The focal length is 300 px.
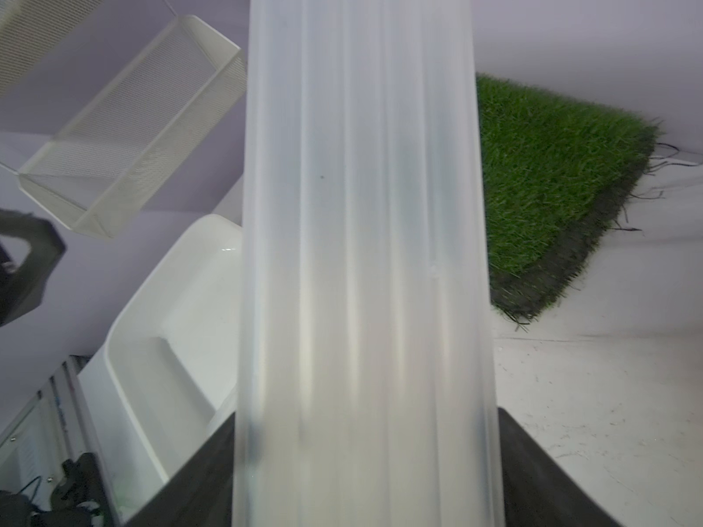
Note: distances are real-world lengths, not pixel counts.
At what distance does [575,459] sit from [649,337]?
125 mm

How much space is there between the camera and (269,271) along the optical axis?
0.08m

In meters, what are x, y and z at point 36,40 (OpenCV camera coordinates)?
(-0.330, -0.219, 0.322)

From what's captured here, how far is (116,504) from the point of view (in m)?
0.42

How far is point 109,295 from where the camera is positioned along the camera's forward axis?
1.991 ft

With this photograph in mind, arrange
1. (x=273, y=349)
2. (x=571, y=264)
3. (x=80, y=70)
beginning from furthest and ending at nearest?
1. (x=80, y=70)
2. (x=571, y=264)
3. (x=273, y=349)

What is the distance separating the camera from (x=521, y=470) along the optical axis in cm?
6.9

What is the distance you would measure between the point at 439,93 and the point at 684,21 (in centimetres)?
35.4

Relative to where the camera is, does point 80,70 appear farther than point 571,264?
Yes

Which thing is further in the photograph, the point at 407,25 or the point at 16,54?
the point at 16,54

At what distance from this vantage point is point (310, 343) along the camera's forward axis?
8.2 cm

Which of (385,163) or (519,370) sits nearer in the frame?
(385,163)

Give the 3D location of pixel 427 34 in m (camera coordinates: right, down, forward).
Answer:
(0.025, -0.070, 0.094)

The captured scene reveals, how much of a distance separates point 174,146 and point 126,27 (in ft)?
0.62

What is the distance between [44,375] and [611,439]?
874mm

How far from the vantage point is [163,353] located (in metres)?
0.50

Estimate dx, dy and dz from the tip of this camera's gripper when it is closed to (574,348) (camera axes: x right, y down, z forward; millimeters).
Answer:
(213, 28, 184)

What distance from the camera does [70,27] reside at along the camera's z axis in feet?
1.11

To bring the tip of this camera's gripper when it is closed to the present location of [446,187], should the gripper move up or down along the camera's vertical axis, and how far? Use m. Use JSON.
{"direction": "up", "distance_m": 0.070}

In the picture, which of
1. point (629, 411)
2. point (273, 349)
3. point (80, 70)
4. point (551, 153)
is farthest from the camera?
point (80, 70)

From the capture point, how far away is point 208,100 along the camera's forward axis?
440 millimetres

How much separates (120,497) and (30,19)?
53.6 cm

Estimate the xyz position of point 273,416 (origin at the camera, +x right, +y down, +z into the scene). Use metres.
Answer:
(-0.020, 0.038, 0.080)

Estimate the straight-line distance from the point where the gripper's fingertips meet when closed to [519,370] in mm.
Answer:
260

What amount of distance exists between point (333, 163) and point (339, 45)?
0.04m

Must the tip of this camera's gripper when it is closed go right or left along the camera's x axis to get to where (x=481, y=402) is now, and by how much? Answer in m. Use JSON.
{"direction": "right", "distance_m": 0.030}

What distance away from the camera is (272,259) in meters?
0.08
